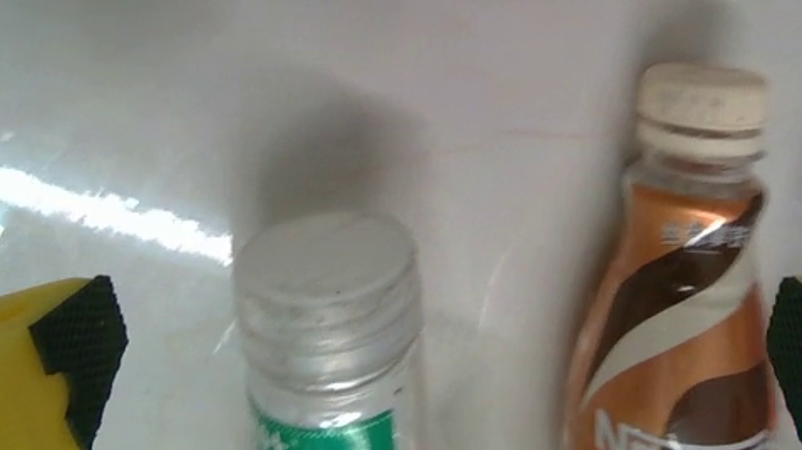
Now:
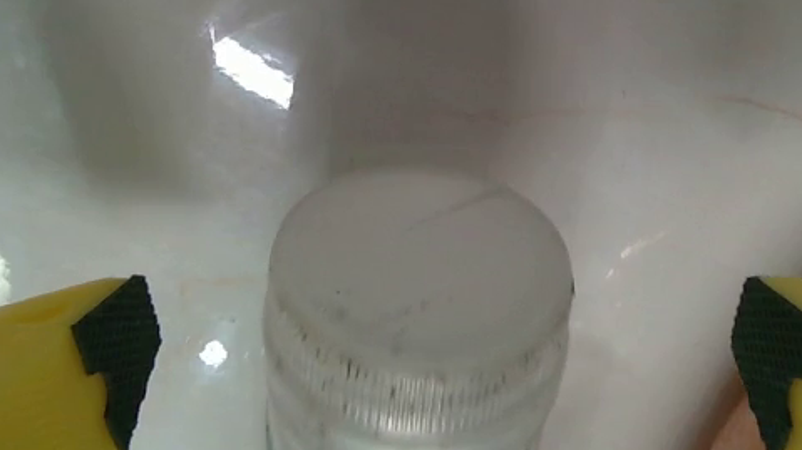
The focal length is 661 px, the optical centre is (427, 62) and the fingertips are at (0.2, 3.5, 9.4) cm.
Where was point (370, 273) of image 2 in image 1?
[296, 266]
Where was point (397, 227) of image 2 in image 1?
[308, 241]
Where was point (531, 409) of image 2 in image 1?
[400, 324]
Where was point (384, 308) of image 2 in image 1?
[307, 280]
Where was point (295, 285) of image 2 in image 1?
[252, 281]
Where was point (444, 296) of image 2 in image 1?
[340, 268]
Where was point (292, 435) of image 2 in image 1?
[265, 379]
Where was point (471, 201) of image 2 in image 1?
[350, 222]
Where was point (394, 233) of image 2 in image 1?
[307, 244]
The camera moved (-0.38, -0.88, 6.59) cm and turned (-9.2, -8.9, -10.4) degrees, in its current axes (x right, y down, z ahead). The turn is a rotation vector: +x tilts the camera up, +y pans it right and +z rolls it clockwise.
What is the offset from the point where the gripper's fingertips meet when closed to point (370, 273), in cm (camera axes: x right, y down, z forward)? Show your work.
In image 1: (296, 266)
Lens distortion: small
With the camera's turn undone = (296, 266) rotated by (9.2, 8.9, 10.4) degrees = (379, 135)
Disparity in y = 135 - 273 = -138 px
Pixels from centre = 135 - 62 = 73 px
Depth = (focal length * move down - pixels from centre * move ahead) / disparity = (661 * (-0.88) - 73 * 6.59) / (-138) = (-581.68 - 481.07) / (-138) = -1062.75 / (-138) = 7.7 cm
Right of the camera = (x - centre x) * depth / focal length = (370 - 427) * 7.7 / 661 = -0.7 cm
Down from the camera = (y - centre y) * depth / focal length = (273 - 62) * 7.7 / 661 = 2.5 cm
From the fingertips = (right, down, depth) - fingertips = (-0.7, 2.5, 7.7) - (0.2, 3.5, 9.4) = (-0.9, -1.0, -1.7) cm
Between the fingers? maybe
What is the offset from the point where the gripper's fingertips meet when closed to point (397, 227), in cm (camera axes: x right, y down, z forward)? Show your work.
In image 1: (308, 241)
Lens distortion: small
With the camera's turn undone = (308, 241) rotated by (9.2, 8.9, 10.4) degrees = (394, 115)
Disparity in y = 115 - 227 = -112 px
Pixels from centre = 115 - 62 = 53 px
Depth = (focal length * move down - pixels from centre * move ahead) / disparity = (661 * (-0.88) - 53 * 6.59) / (-112) = (-581.68 - 349.27) / (-112) = -930.95 / (-112) = 8.3 cm
Right of the camera = (x - centre x) * depth / focal length = (397 - 427) * 8.3 / 661 = -0.4 cm
Down from the camera = (y - centre y) * depth / focal length = (227 - 62) * 8.3 / 661 = 2.1 cm
From the fingertips = (right, down, depth) - fingertips = (-0.4, 2.1, 8.3) - (0.2, 3.5, 9.4) = (-0.6, -1.4, -1.1) cm
Between the fingers? maybe
